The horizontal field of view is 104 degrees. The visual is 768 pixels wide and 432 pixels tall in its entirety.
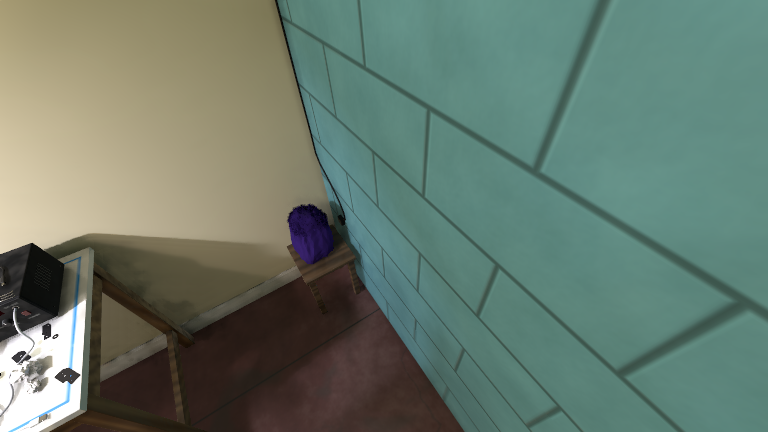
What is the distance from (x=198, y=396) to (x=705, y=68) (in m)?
1.869

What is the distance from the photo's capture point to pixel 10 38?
0.708 metres

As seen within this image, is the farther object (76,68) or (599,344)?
(76,68)

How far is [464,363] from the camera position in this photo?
91.2cm

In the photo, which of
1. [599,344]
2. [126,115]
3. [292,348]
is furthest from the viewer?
[292,348]

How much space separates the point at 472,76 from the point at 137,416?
4.225 ft

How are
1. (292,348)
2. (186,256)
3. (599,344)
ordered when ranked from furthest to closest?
(292,348), (186,256), (599,344)

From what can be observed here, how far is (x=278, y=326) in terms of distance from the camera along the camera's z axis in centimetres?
160.9

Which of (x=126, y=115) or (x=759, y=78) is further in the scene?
(x=126, y=115)

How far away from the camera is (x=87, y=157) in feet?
3.023

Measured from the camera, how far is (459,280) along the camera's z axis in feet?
2.314

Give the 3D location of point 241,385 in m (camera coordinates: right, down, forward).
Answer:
(-0.673, 0.800, 1.422)

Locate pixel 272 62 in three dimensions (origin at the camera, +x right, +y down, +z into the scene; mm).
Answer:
(-385, -531, 1041)

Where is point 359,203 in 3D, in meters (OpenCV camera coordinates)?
(-0.092, -0.047, 1.126)

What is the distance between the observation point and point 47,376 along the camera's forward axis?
772mm

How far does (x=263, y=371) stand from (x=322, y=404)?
339 millimetres

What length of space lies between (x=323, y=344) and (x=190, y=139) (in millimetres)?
1102

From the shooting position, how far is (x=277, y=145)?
4.059 ft

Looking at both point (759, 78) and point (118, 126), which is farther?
point (118, 126)

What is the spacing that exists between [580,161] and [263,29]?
40.56 inches

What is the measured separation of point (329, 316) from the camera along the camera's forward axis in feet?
5.356

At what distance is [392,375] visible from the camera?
141.8cm

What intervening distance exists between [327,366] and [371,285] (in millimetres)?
437
